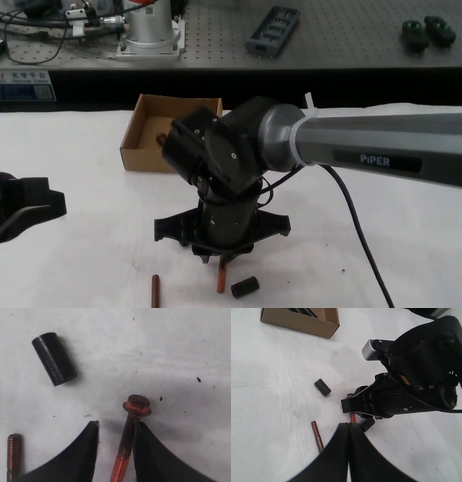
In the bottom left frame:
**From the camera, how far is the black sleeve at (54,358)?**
12.4 cm.

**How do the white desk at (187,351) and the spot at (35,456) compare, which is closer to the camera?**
The white desk at (187,351).

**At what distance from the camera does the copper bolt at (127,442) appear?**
12.5 cm.

